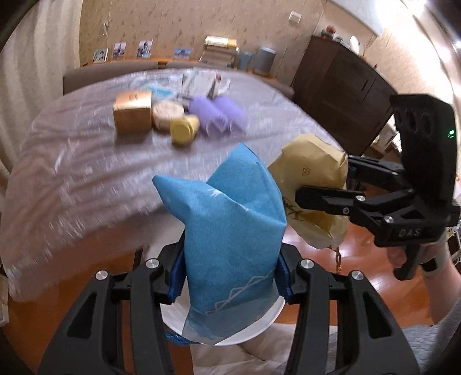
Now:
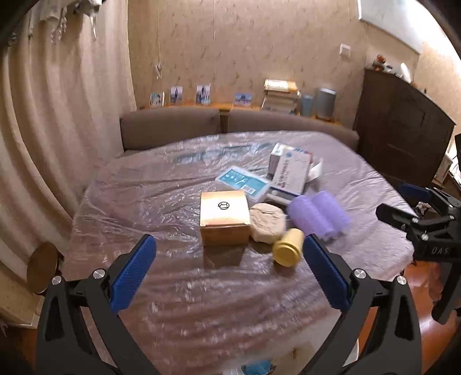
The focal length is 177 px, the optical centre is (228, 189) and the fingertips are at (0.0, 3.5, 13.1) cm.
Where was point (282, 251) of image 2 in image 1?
[178, 128]
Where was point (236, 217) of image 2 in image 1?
[141, 105]
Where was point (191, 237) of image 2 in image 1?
[108, 130]
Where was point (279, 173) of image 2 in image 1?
[186, 85]
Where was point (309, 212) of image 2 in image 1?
[206, 106]
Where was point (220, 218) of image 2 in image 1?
[128, 105]
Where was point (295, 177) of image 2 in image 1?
[199, 88]
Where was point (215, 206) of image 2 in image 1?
[126, 98]
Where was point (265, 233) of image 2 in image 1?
[165, 118]
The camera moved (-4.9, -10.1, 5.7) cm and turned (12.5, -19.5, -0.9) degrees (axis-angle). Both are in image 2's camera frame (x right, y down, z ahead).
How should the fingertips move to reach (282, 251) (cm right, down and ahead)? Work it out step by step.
Same point in image 1: (178, 128)
Lens distortion: too large to triangulate
Depth by eye ≈ 18.1 cm
Right of the camera ≈ 6.0 cm
Down from the camera ≈ 6.9 cm
From the fingertips = (right, down, depth) - fingertips = (6.0, 6.9, 18.1) - (0.0, 3.5, 13.1) = (6.0, 3.4, 5.0) cm
If I closed now, would that point be between the fingertips? no
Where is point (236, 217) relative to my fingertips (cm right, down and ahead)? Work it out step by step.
Same point in image 1: (141, 105)
Lens distortion: too large to triangulate
Depth by eye ≈ 19.4 cm
Right of the camera = (x - centre x) × depth / focal length = (236 - 228) × 19.4 / 177 = 0.9 cm
Down from the camera = (y - centre y) × depth / focal length = (217 - 189) × 19.4 / 177 = 3.1 cm
From the fingertips = (right, down, depth) - fingertips = (0.9, 3.1, 19.4) - (0.0, 3.5, 13.1) = (0.9, -0.4, 6.3) cm
If I closed now, would that point be between the fingertips? no
